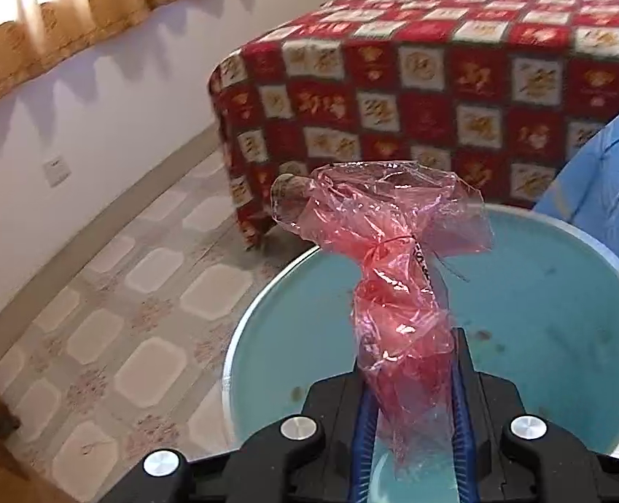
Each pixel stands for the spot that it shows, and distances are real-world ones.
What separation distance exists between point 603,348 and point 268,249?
1130mm

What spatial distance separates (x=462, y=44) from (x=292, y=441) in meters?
0.697

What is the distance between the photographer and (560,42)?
535mm

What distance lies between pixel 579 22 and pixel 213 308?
1.063 meters

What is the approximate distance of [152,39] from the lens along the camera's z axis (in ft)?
5.179

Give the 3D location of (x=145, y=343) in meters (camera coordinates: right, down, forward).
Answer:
(-0.454, 0.246, 1.149)

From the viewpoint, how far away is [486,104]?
2.199 ft

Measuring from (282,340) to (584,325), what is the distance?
0.189 m

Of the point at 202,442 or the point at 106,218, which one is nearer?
the point at 202,442

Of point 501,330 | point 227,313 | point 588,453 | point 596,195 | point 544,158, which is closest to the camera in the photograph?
point 588,453

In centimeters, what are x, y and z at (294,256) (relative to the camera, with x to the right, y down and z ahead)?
(-4.1, 1.3, 124.8)

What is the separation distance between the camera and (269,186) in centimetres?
108.0

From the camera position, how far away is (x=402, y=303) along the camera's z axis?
0.360 feet

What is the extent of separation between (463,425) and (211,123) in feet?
6.674

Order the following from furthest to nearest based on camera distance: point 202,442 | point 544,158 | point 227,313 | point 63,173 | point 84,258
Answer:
point 84,258, point 63,173, point 227,313, point 202,442, point 544,158

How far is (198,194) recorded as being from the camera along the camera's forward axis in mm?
1698

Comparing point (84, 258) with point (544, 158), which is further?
point (84, 258)

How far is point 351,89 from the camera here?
0.803m

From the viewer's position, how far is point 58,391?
109.2 centimetres

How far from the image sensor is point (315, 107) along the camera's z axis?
883mm

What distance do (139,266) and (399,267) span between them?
144.7cm

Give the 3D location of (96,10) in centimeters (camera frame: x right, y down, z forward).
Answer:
(-79.0, -79.8, 127.5)

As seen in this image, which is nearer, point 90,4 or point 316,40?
point 316,40
